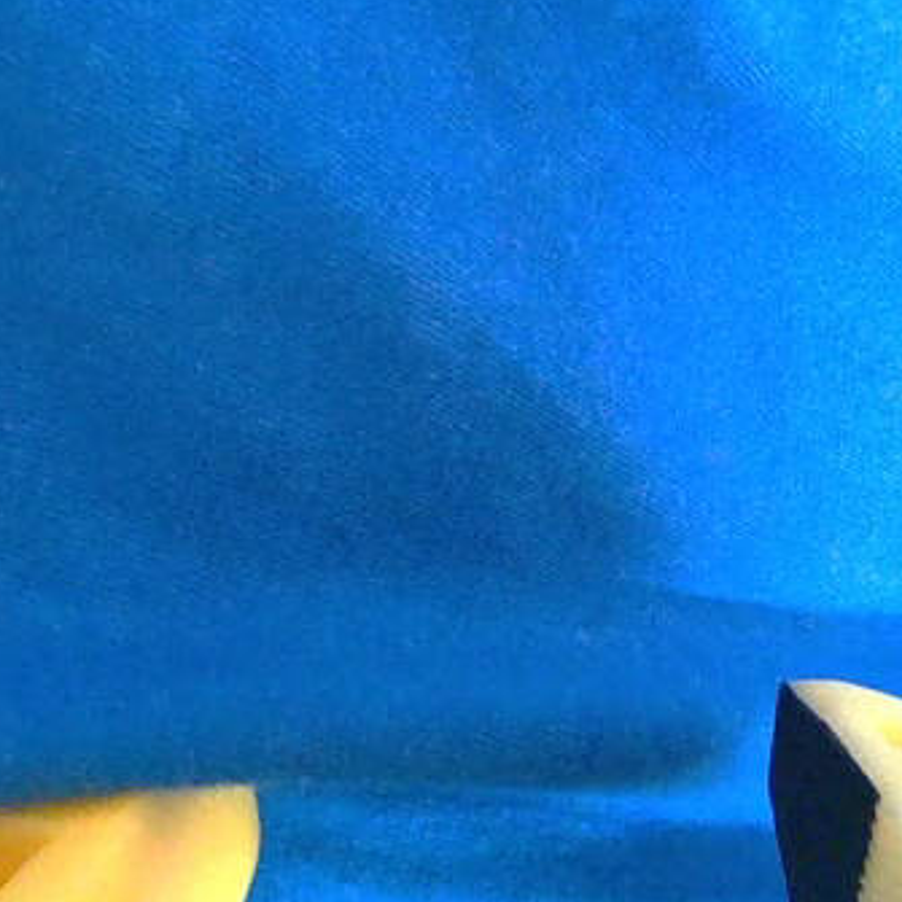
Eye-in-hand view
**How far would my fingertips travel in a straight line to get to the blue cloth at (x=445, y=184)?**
Approximately 4.9 centimetres.

